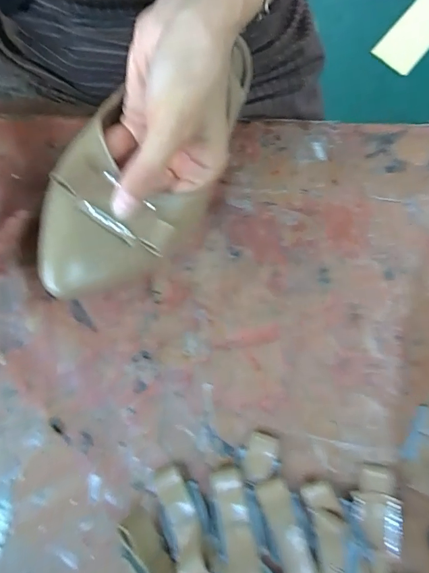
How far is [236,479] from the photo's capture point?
0.922 feet

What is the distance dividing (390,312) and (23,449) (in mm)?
281

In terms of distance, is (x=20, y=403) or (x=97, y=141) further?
(x=20, y=403)

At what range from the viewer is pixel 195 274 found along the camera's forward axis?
0.31 m

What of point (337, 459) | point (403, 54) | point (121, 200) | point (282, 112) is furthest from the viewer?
point (403, 54)

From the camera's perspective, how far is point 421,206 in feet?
1.02

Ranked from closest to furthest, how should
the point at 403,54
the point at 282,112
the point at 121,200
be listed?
the point at 121,200 → the point at 282,112 → the point at 403,54

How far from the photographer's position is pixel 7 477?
0.985 feet

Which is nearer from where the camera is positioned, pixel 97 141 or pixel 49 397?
pixel 97 141

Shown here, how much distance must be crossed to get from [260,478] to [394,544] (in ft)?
0.31

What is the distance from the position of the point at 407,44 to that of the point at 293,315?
1.15 metres

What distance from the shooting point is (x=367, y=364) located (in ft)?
0.97

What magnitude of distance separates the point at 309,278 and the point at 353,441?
0.386 feet

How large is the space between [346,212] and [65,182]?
207mm

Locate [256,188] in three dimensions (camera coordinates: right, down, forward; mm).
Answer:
(34, -78, 319)

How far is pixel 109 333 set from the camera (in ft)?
1.02

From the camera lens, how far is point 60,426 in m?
0.30

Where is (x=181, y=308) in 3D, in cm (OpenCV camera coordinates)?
(-2.4, 1.6, 30.8)

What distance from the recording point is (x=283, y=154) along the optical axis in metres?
0.32

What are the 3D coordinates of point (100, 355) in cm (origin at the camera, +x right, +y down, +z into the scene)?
(-8.4, 5.0, 30.7)

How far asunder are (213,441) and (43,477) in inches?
4.79

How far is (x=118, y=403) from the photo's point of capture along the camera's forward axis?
0.30 metres
